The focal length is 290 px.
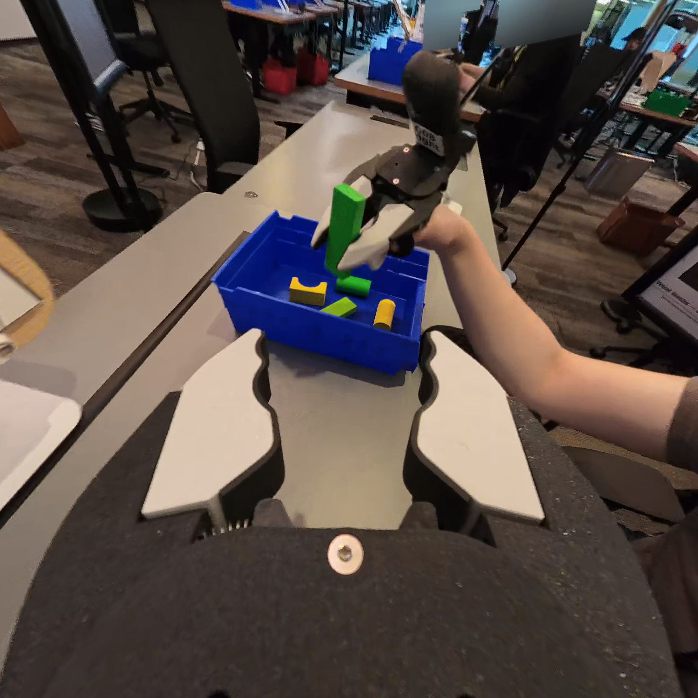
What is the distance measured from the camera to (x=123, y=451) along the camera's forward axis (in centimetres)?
7.0

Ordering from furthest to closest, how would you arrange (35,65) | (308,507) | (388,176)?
(35,65)
(308,507)
(388,176)

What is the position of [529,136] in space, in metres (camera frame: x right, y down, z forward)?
(1.012, -1.190, 1.639)

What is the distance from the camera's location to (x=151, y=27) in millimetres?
4120

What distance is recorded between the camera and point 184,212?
0.636 meters

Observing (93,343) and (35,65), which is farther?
(35,65)

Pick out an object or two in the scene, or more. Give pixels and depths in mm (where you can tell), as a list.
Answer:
- long green pillar block [344, 227]: 274 mm
- blue bin [332, 340]: 415 mm
- green wedge [340, 306]
- yellow cylinder [384, 313]: 491 mm
- bare forearm [529, 340]: 389 mm
- green cylinder [353, 286]

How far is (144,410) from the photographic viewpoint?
1.181 feet

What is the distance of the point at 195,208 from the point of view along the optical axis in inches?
25.63

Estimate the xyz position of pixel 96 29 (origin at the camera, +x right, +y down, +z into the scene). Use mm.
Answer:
(-521, -658, 603)

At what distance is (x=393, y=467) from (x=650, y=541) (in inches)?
15.08

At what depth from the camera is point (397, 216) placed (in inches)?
11.38

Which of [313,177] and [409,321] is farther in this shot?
[313,177]

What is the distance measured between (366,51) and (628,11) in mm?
3547

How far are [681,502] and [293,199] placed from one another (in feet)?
3.940

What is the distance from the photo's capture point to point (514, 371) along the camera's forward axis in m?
0.407

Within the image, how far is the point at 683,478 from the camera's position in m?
1.259

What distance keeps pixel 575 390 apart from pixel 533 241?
8.163ft
